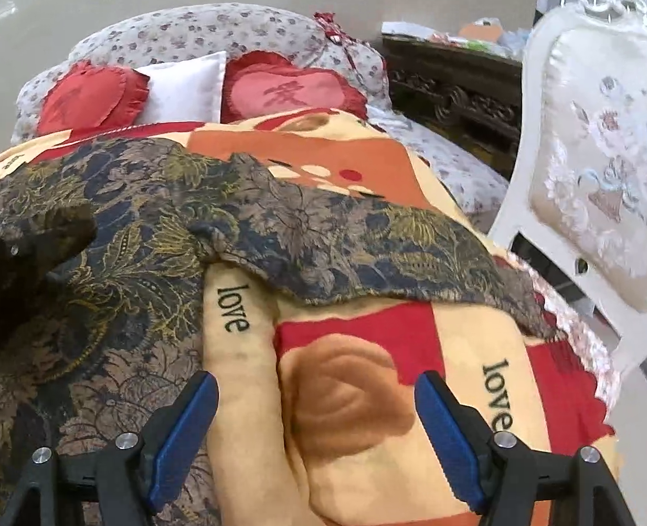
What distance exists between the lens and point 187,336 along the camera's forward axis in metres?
0.20

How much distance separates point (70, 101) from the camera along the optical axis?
0.59 meters

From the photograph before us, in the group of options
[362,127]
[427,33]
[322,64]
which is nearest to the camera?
[362,127]

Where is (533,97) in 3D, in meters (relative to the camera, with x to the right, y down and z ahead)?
(0.352, -0.288, 0.408)

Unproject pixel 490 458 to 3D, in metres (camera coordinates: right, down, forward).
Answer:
(0.043, 0.048, 0.063)

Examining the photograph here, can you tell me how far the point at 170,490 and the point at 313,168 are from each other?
40.9 cm

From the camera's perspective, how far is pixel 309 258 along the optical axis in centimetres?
30.8

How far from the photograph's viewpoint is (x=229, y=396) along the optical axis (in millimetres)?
185

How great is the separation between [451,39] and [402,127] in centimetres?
42.1

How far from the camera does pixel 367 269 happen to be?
0.30 metres

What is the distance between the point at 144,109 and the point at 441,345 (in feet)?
2.76

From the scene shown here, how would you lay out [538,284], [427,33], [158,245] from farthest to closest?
1. [427,33]
2. [538,284]
3. [158,245]

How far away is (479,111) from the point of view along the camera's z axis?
85.0 centimetres

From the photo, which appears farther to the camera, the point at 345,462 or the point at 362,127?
the point at 362,127

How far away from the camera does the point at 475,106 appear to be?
85.8cm

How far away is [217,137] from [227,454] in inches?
14.86

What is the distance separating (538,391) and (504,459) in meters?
0.21

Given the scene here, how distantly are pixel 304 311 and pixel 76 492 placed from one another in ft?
0.77

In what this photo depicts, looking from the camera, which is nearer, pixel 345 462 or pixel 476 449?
pixel 476 449

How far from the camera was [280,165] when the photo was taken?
38.6cm

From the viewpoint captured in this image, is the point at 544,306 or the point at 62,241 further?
the point at 544,306

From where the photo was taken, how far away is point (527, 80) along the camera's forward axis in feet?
1.33

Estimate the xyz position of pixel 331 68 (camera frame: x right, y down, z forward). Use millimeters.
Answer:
(30, -648, 935)
